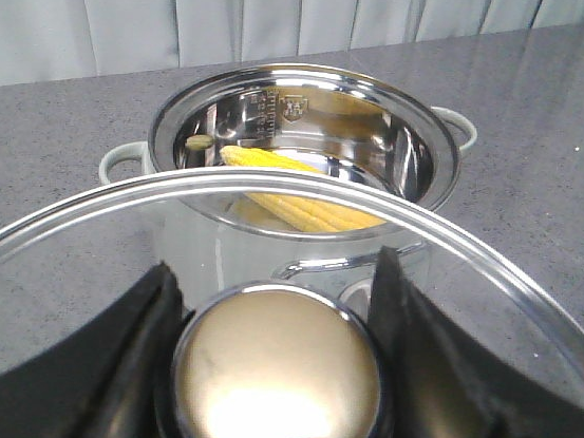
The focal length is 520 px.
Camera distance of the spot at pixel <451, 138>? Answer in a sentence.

The distance from the camera to the spot at pixel <451, 138> comes out to 40.0 centimeters.

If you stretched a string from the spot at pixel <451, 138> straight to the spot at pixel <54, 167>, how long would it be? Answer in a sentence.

The vector from the spot at pixel <451, 138> to the spot at pixel <54, 167> has a length of 41.3 centimeters.

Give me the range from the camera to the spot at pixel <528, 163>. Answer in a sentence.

Seen from the camera, the spot at pixel <528, 163> lies at a depth of 62.5 centimeters.

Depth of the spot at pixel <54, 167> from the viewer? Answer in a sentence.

Measured from the camera, the spot at pixel <54, 167> is 55.9 centimeters away.

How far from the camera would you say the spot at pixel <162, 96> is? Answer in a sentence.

Relative to the camera, the spot at pixel <162, 96> sits at a depth of 68.6 centimeters.

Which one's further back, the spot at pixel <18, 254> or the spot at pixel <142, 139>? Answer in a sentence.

Between the spot at pixel <18, 254> and the spot at pixel <142, 139>, the one lying at greater depth is the spot at pixel <142, 139>.

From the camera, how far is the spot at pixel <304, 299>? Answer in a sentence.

The spot at pixel <304, 299> appears at a camera distance of 10.6 centimeters.

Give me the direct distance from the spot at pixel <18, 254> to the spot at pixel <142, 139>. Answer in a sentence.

distance from the spot at pixel <18, 254> to the spot at pixel <142, 139> is roughly 45.8 centimeters

